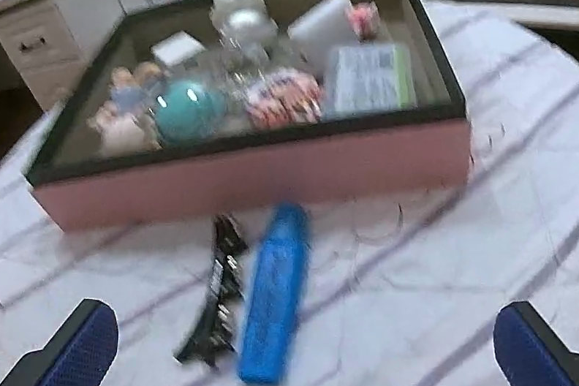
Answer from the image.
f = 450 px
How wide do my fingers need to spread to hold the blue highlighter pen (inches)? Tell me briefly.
Roughly 1.0 inches.
